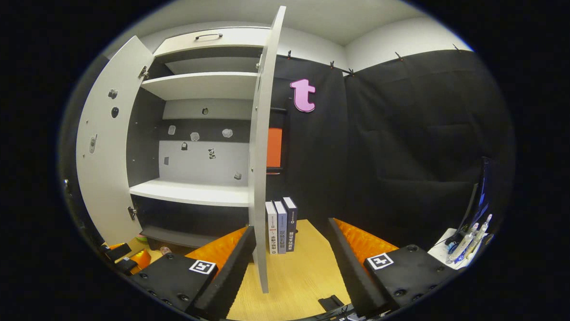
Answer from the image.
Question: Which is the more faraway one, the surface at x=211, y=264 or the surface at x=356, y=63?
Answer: The surface at x=356, y=63.

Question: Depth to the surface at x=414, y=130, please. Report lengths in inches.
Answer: ~24.5 in.

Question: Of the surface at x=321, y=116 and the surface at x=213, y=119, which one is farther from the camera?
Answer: The surface at x=321, y=116.

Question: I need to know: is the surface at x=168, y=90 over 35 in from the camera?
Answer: No.

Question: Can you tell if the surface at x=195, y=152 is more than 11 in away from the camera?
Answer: Yes.

